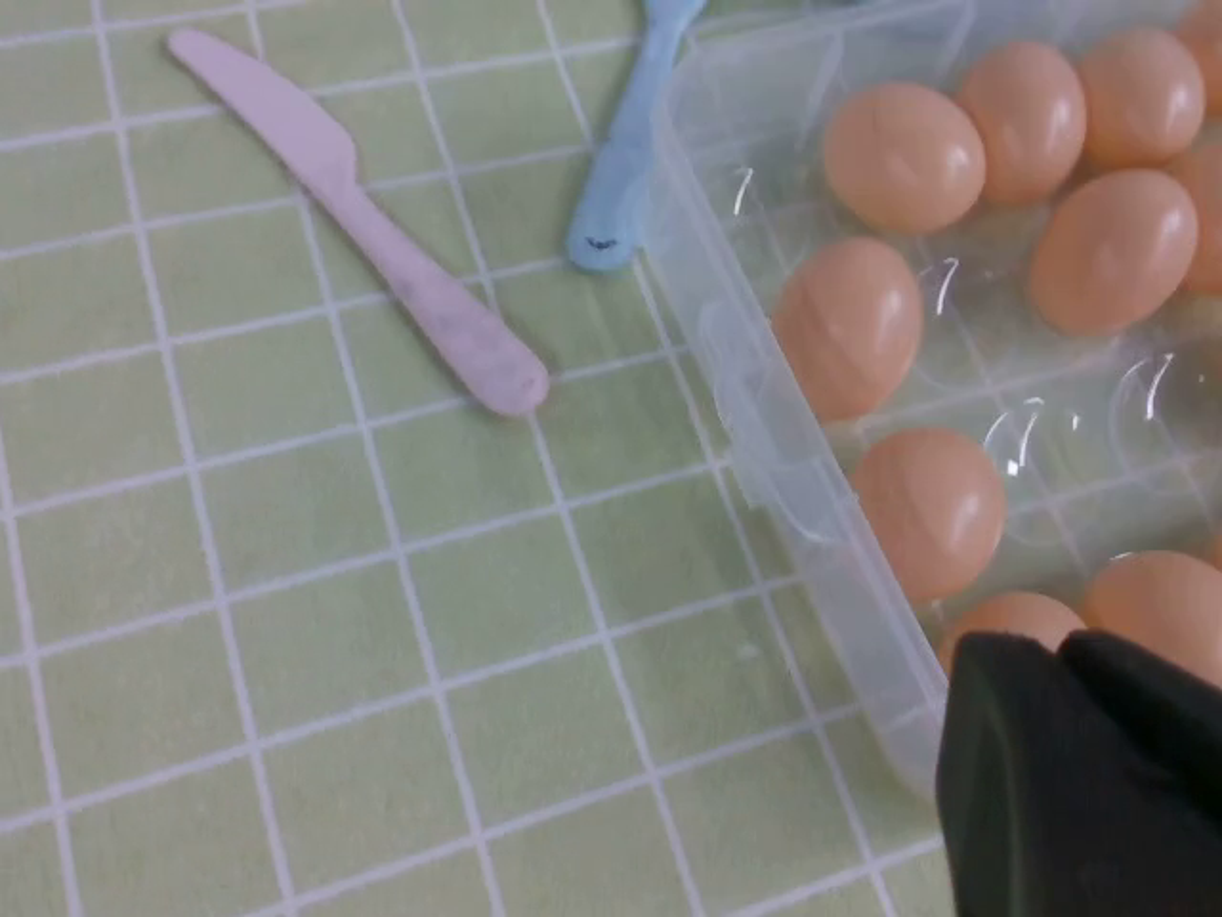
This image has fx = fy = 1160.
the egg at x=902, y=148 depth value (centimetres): 32.8
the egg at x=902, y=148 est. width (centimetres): 4.5
